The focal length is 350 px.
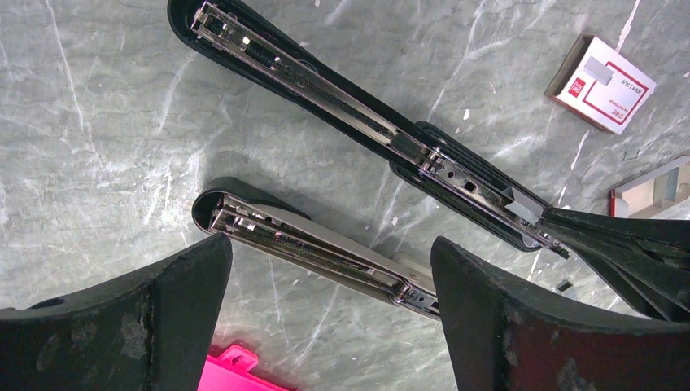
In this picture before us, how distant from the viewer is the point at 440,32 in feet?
0.635

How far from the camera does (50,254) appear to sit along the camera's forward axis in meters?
0.195

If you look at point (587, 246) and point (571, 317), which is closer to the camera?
point (571, 317)

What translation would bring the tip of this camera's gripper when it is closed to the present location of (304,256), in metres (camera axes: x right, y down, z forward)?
(-0.017, 0.016, 0.054)

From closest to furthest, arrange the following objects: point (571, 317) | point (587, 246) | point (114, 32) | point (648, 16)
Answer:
point (571, 317) < point (114, 32) < point (587, 246) < point (648, 16)

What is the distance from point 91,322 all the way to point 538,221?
23.1 centimetres

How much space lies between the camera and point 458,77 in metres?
0.208

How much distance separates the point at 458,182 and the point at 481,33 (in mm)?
85

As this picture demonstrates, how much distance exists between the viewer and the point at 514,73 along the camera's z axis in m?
0.215

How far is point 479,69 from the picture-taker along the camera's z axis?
209 millimetres

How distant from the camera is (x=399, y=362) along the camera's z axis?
0.308 metres

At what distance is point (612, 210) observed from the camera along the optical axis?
10.98 inches

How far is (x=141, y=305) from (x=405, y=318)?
0.237 meters

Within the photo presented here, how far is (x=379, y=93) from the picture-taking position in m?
0.200

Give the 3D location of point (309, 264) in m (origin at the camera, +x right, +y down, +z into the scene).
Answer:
(-0.020, 0.039, 0.209)

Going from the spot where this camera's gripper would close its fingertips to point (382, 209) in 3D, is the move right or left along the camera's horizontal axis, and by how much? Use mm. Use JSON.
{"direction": "right", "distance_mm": 32}

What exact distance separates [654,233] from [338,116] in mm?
166

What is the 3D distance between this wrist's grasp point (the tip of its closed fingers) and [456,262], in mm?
55

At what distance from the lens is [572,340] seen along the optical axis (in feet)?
0.186

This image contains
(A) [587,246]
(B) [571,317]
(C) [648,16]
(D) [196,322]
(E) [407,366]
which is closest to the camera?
(B) [571,317]

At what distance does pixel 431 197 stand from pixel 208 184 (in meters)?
0.139

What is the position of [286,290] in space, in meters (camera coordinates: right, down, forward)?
(-0.040, 0.065, 0.245)

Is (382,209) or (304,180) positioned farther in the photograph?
(382,209)

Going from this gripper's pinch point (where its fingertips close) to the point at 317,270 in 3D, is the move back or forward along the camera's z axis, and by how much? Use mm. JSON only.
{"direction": "forward", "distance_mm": 62}

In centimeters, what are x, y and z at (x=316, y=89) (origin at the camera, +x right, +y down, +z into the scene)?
(-1.3, -5.3, 17.0)

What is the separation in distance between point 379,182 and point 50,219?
0.186 meters

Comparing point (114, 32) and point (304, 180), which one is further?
point (304, 180)
